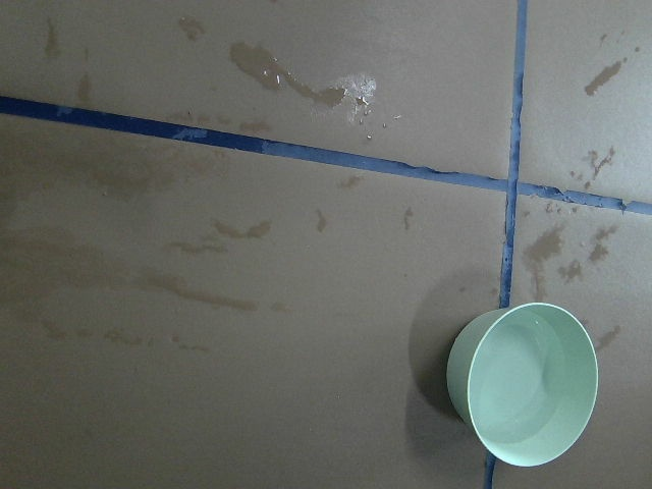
| the point at (282,53) camera range | 33.0 cm. |
| the point at (74,375) to the point at (579,414) straight line | 36.3 cm. |
| front-most of the point at (74,375), the point at (481,318) | The point at (74,375). |
